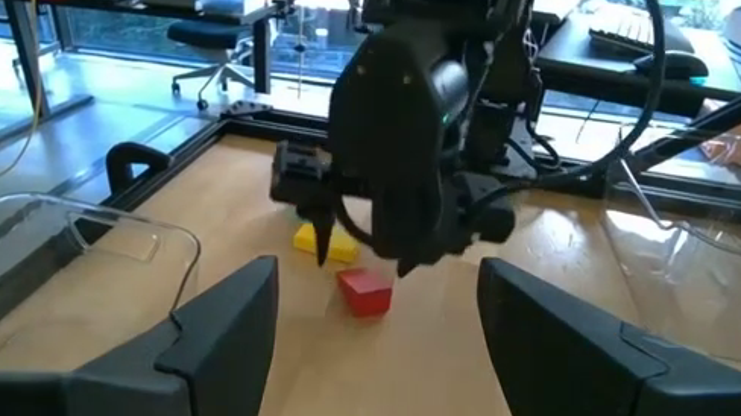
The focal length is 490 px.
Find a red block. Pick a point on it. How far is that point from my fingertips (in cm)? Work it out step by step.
Where the fingertips would meet: pixel (374, 282), depth ≈ 11.0 cm
Red block: pixel (365, 292), depth ≈ 41.6 cm
Forward = object depth - fingertip depth = 41.6 - 11.0 = 30.6 cm
Right of the fingertips ≈ 2.0 cm
Down from the fingertips ≈ 6.2 cm
Distance = √(forward² + right² + down²) = √(30.6² + 2.0² + 6.2²) = 31.3 cm
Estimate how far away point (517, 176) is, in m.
0.615
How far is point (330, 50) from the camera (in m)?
3.039
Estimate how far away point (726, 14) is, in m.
2.842
